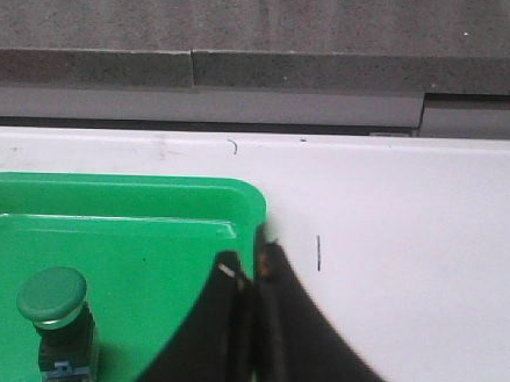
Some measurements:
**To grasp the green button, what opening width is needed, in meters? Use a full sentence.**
Width-wise, the green button comes in at 0.036 m.

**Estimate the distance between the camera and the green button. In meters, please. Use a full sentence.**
The green button sits 0.319 m from the camera.

